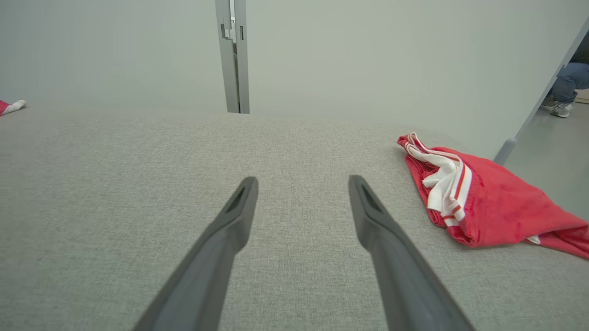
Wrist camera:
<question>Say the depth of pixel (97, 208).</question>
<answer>22.1 centimetres.</answer>
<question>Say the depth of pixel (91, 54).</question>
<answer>67.3 centimetres.</answer>
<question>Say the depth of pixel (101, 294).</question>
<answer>16.4 centimetres.</answer>
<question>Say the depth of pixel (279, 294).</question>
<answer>17.5 centimetres.</answer>
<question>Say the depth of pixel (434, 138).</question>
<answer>44.1 centimetres.</answer>
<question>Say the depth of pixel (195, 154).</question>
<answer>30.6 centimetres.</answer>
